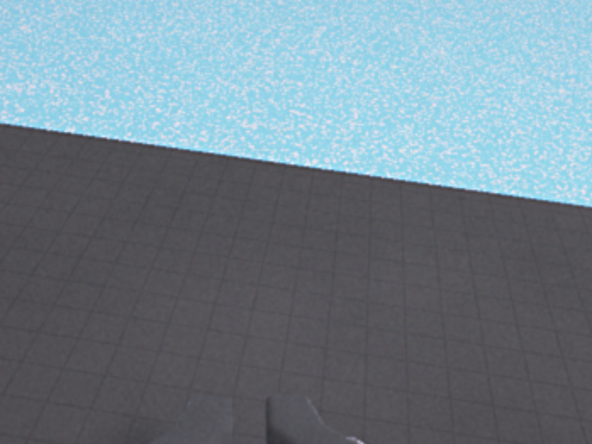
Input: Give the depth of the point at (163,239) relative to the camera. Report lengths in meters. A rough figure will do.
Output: Approximately 0.25 m.
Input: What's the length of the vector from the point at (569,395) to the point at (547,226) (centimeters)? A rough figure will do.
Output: Roughly 9 cm.
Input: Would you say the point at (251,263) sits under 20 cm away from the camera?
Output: No.
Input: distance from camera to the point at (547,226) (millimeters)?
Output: The point at (547,226) sits about 282 mm away.
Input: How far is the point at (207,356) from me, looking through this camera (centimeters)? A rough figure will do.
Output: 21 cm.
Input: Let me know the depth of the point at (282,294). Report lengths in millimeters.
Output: Close to 232 mm.
